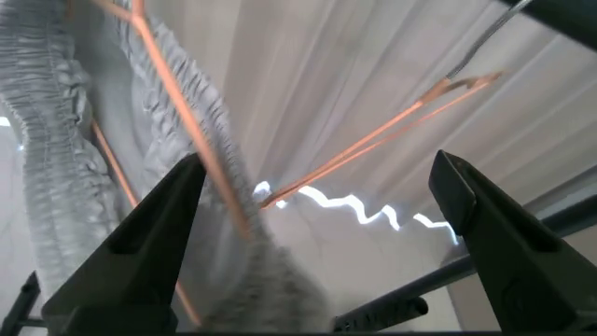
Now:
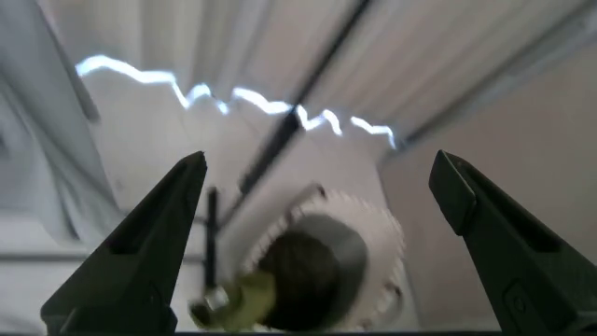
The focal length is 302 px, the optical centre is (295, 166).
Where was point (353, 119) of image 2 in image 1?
[415, 214]
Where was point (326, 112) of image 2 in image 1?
[385, 207]
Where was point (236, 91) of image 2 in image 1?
[297, 188]
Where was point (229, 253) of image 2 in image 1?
out of view
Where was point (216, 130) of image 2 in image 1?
[275, 228]
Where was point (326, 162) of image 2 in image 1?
[387, 263]
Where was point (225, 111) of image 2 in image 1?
[283, 207]
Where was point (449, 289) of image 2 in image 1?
out of view
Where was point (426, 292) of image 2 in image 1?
out of view
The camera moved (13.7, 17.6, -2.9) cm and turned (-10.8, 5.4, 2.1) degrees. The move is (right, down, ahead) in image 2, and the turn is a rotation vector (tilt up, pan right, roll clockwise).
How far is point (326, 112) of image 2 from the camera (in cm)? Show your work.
In image 1: (385, 207)
Lens distortion: small
With the camera's turn undone = (385, 207) rotated by (10.8, -5.4, -2.1) degrees = (355, 147)
Shift in y = 147 − 112 = 35 px
Pixels from centre = 147 − 166 = -19 px
Depth = (focal length × move down − pixels from centre × move ahead) ÷ shift = (302 × 17.6 − (-19) × (-2.9)) ÷ 35 = (5315.2 − 55.1) ÷ 35 = 5260.1 ÷ 35 = 150.3 cm
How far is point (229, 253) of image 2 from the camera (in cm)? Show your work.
In image 1: out of view, so can't triangulate
Estimated depth ≈ 106.7 cm
